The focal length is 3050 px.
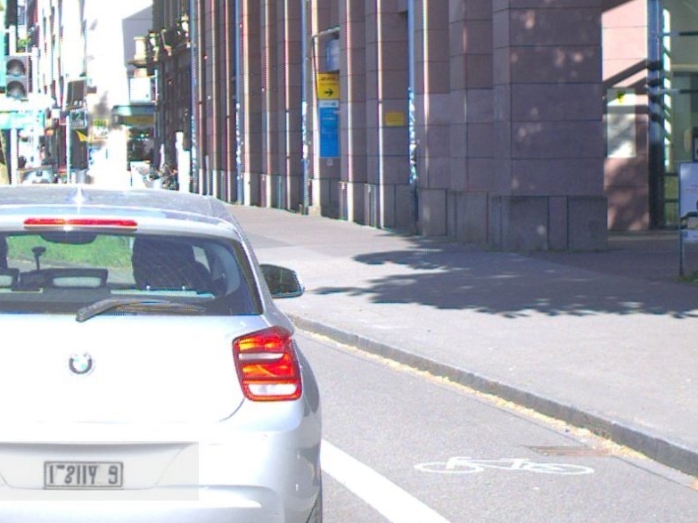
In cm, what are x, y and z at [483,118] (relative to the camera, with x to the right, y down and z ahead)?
(200, -212, 4545)

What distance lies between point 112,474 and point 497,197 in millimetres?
34977

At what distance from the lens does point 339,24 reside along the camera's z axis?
63.3 meters

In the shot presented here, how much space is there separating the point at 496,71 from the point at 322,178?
2438 centimetres

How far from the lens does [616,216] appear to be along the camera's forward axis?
41118 millimetres

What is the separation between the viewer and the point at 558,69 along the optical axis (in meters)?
41.0

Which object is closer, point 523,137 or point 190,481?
point 190,481

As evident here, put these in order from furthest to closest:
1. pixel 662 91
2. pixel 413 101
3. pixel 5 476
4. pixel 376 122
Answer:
pixel 376 122 > pixel 413 101 > pixel 662 91 > pixel 5 476

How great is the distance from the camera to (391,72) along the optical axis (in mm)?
57777

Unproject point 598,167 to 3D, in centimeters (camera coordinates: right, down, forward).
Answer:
(335, -126, 4113)

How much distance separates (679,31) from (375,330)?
76.1ft

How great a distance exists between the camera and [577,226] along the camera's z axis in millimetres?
41099

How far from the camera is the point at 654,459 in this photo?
16155 mm

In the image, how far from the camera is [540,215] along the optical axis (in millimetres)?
41063

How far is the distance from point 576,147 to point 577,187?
543 millimetres

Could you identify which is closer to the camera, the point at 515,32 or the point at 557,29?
the point at 557,29

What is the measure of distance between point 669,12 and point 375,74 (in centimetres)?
1059

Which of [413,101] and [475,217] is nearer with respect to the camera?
[475,217]

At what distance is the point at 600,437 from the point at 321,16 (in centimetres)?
5207

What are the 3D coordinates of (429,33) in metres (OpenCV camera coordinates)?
(1.42, -4.02, 54.05)

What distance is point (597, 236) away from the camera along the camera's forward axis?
41098 millimetres

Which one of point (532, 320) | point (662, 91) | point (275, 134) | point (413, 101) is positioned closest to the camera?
point (532, 320)

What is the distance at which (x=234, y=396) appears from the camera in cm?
1005
